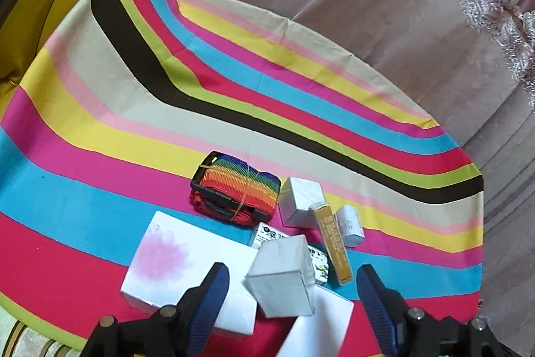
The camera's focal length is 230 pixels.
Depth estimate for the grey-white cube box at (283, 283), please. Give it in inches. 5.2
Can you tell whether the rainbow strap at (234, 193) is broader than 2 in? yes
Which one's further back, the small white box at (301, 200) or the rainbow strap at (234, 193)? small white box
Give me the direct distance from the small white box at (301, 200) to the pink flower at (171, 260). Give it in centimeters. 13.9
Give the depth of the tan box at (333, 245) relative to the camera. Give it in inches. 8.0
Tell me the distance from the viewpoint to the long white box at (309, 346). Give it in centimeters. 12.4
